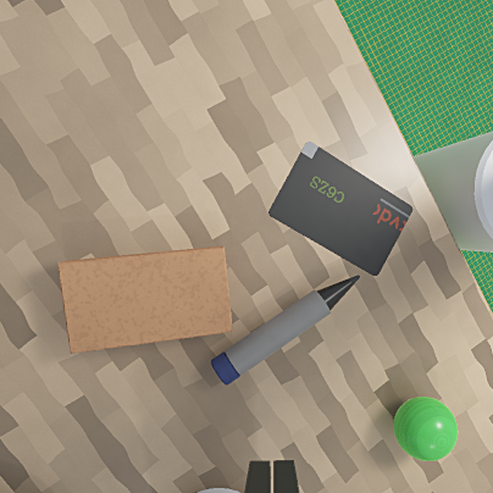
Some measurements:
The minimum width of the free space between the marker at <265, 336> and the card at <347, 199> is 0.9cm.
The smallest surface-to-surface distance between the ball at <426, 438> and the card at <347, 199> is 8.6cm.
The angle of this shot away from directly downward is 8°.
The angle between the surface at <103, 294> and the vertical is 90°.
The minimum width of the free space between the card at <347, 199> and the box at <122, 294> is 3.6cm.
